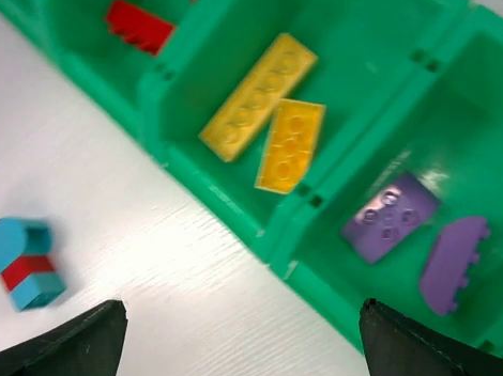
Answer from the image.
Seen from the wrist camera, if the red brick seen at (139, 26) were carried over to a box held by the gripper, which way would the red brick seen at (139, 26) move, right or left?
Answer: right
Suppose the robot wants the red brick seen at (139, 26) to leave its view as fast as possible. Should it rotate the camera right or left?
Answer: right
